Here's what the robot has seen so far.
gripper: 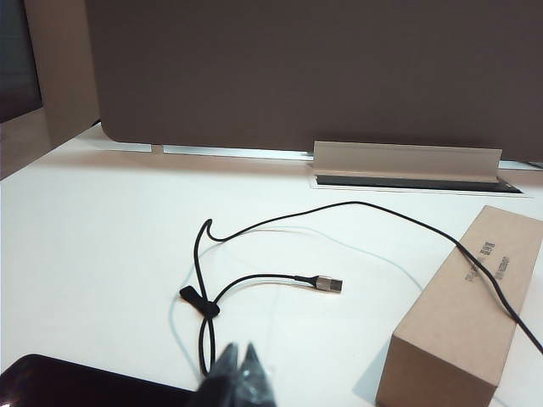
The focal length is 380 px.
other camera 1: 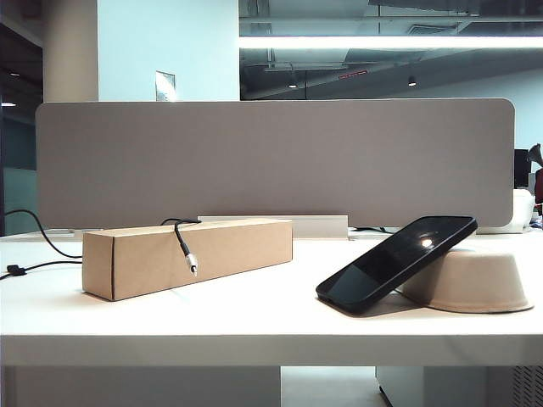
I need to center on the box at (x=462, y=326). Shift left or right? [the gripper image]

right

